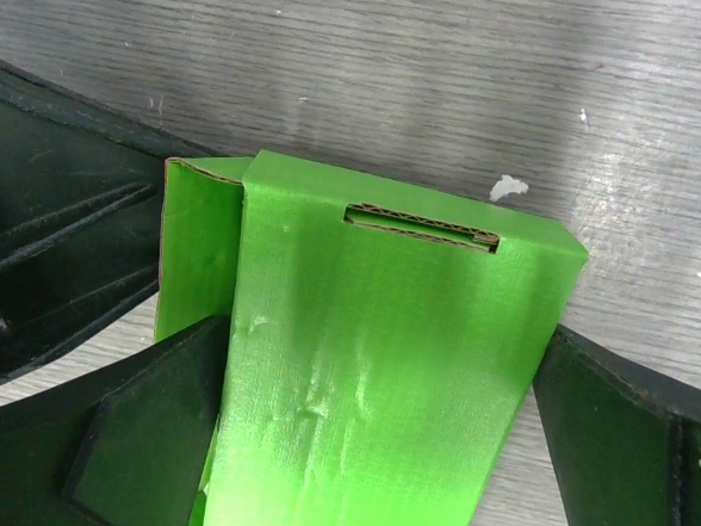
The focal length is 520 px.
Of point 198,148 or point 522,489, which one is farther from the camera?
point 522,489

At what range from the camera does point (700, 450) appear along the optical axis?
66 millimetres

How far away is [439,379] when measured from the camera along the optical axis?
4.98 inches

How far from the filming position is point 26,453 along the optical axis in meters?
0.069

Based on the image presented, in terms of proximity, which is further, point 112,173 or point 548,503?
point 548,503

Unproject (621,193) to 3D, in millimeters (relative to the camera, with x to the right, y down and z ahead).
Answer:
(75, -19, 137)

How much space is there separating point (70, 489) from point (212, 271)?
62mm

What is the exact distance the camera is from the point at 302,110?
14.8 centimetres

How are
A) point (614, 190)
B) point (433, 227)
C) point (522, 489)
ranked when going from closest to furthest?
point (433, 227)
point (614, 190)
point (522, 489)

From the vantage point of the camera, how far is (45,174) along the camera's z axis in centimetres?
11.4

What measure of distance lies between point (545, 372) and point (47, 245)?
121 millimetres

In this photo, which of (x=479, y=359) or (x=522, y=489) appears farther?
(x=522, y=489)

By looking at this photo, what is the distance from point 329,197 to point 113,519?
2.84 inches

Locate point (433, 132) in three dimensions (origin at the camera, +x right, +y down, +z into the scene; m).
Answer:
(0.023, -0.036, 0.143)

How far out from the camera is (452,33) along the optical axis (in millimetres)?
134

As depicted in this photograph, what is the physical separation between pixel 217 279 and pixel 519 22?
10.1cm

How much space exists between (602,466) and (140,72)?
15.6cm

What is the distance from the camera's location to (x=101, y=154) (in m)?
0.119

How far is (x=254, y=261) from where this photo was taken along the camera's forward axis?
11.8 cm

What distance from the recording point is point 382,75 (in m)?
0.141

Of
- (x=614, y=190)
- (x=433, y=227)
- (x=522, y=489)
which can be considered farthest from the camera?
(x=522, y=489)

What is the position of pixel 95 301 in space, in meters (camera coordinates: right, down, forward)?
(-0.061, 0.009, 0.127)
